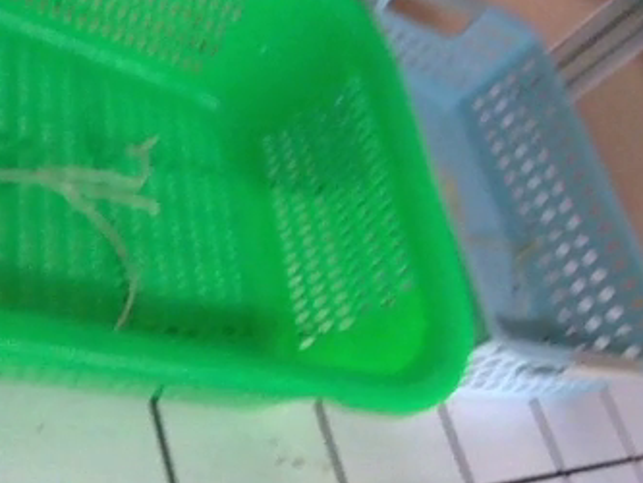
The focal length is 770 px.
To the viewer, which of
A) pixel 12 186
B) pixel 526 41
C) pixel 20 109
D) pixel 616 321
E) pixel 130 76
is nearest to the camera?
pixel 12 186

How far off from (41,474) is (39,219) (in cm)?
11.7

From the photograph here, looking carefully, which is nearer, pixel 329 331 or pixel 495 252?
pixel 329 331

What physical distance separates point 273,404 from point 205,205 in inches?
4.47

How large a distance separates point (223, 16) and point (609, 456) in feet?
1.31

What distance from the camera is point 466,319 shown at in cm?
33.9

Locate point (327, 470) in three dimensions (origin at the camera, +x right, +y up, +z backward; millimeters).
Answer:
(3, -114, -375)

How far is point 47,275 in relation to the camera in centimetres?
32.0

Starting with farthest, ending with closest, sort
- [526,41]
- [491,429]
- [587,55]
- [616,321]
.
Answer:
[587,55] → [526,41] → [616,321] → [491,429]

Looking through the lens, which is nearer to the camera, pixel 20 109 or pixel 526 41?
pixel 20 109

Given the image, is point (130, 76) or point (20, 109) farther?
point (130, 76)

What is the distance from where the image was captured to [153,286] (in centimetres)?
35.8

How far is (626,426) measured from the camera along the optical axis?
0.60 m

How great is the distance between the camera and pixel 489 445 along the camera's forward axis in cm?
47.4

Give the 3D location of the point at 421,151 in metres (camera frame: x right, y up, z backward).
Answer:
(0.047, 0.042, -0.390)

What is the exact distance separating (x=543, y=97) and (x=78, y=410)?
453 millimetres

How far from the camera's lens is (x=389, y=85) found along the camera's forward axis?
0.41 m

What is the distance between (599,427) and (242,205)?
322 mm

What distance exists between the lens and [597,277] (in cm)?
56.2

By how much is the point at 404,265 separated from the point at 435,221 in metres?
0.03

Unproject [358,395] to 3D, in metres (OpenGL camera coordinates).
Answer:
(0.013, -0.055, -0.272)

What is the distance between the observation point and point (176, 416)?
1.090ft

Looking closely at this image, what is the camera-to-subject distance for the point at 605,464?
0.55 meters
